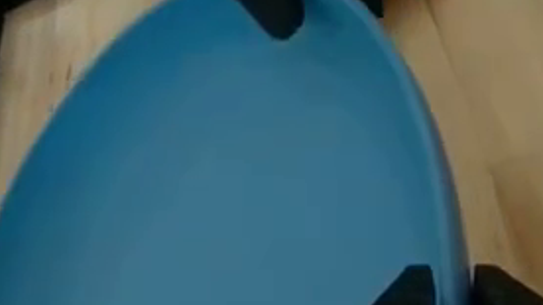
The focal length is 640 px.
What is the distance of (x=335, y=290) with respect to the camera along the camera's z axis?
141 mm

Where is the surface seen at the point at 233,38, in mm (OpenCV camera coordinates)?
(-10, -33, 194)

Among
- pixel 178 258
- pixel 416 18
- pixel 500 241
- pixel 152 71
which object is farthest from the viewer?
pixel 416 18

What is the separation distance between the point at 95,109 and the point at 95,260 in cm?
5.1

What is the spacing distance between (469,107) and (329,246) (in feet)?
0.85

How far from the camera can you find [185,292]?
0.19 metres

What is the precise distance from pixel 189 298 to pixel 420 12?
1.040ft

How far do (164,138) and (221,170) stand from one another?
0.03 m

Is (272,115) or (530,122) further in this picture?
(530,122)

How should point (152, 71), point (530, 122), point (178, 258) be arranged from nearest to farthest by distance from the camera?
point (178, 258), point (152, 71), point (530, 122)

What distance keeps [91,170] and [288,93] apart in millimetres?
85

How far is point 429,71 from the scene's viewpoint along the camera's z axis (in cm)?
40.9

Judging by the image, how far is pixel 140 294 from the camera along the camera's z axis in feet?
0.65

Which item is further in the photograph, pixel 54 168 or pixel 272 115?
pixel 54 168

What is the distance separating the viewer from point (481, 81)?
384 mm

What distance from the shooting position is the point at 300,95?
168 millimetres

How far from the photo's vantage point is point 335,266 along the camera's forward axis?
5.62 inches

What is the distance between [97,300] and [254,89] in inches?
3.28

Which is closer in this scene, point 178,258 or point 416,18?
point 178,258

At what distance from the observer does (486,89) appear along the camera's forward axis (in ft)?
1.24

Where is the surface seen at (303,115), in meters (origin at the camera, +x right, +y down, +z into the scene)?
(0.009, -0.009, 0.166)

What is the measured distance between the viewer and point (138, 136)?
217mm

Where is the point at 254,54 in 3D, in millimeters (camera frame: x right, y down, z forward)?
(-4, -27, 186)
